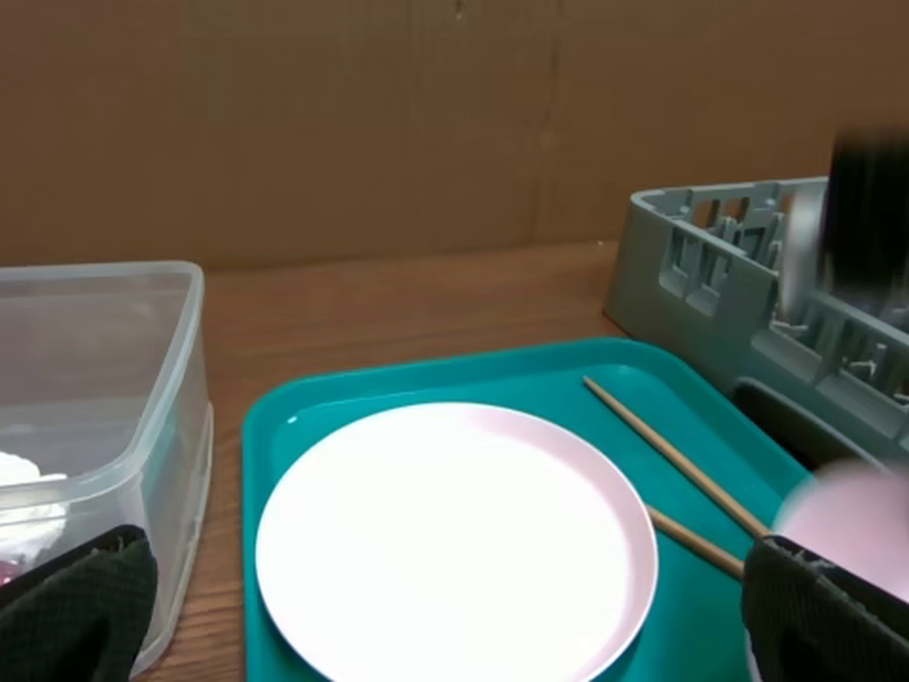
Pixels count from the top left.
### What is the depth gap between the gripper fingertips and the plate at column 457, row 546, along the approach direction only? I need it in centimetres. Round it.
The approach depth from the fingertips to the plate at column 457, row 546 is about 16 centimetres.

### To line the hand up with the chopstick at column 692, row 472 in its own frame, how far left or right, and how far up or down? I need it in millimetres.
Aligning the claw with the chopstick at column 692, row 472 in the end effector's frame takes 139 millimetres right and 152 millimetres down.

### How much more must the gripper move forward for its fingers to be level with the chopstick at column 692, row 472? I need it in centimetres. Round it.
Along the tool axis, the chopstick at column 692, row 472 sits beyond the tool tip by 22 centimetres.

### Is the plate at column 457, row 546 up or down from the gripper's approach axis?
To aim directly at the plate at column 457, row 546, the end effector must shift, in its own frame, down.

